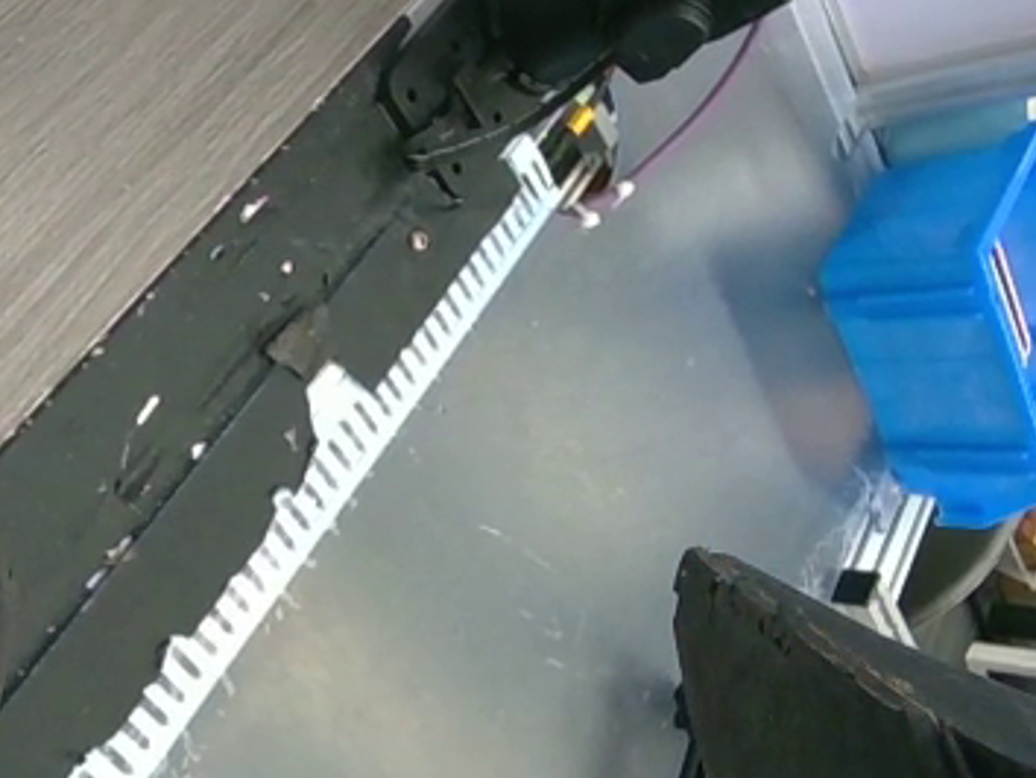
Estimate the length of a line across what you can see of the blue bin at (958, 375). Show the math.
Physical span ≈ 24.9 cm
Edge pixels: (920, 163), (1027, 506)
Span in the image = √((1027 - 920)² + (506 - 163)²) = 359 px
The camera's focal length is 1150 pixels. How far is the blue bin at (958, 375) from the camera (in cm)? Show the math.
Distance = focal length × physical span / span in the image = 1150 × 24.9 / 359 = 79.8 cm
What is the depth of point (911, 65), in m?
0.798
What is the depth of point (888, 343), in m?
0.772
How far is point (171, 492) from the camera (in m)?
0.437
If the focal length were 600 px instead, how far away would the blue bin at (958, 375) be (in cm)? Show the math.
Distance = focal length × physical span / span in the image = 600 × 24.9 / 359 = 41.6 cm
